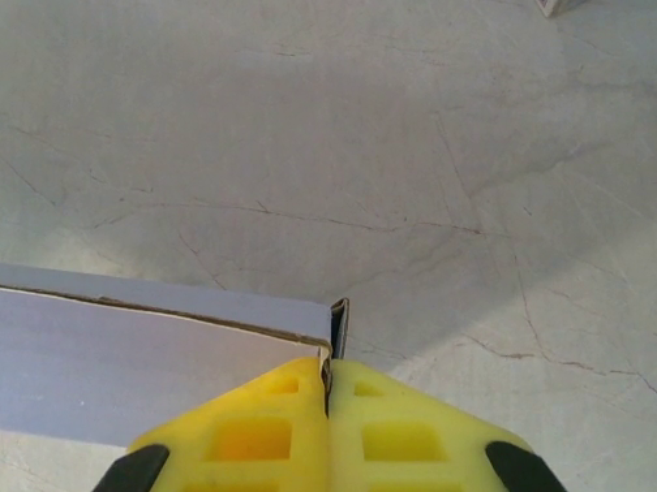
[INFO] the paper box near (64, 354) left/right of gripper: Left
[INFO] the paper box near (64, 354) distance from viewpoint: 10.6cm
